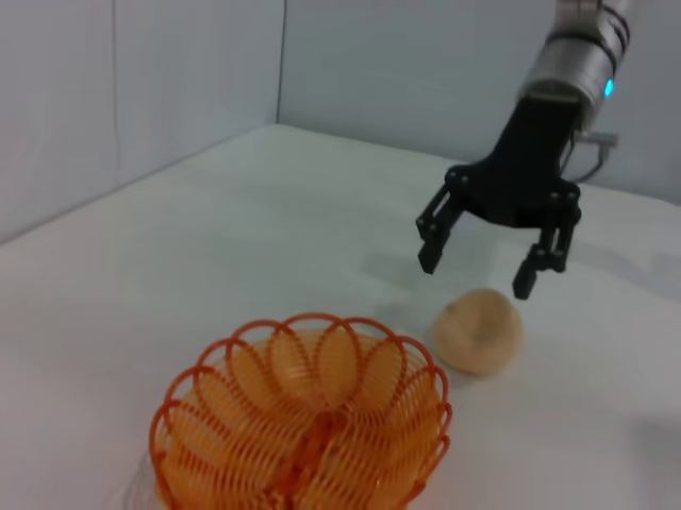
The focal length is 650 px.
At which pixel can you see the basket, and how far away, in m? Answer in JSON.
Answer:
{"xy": [302, 420], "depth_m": 0.383}

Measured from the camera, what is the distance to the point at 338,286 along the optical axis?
542 millimetres

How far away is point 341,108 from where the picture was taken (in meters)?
0.950

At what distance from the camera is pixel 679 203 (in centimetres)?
87.8

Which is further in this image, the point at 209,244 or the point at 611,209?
the point at 611,209

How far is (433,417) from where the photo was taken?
1.305 ft

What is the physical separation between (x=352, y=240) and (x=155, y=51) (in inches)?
10.95

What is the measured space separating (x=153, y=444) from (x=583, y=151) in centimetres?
74.2

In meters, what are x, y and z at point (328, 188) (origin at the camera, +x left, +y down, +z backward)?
(0.006, -0.081, -0.758)

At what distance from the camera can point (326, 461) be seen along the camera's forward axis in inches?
13.97

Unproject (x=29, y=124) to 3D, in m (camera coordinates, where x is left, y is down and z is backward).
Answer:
(0.246, -0.108, -0.529)

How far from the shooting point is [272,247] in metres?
0.596

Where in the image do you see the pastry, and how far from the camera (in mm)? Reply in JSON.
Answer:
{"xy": [478, 330], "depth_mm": 448}

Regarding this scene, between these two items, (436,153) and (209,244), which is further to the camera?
(436,153)

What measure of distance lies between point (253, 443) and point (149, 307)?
0.530ft

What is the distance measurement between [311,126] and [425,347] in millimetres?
588

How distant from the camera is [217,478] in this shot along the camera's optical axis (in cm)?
33.7

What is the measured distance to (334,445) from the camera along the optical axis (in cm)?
36.6

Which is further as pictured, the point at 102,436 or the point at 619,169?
the point at 619,169
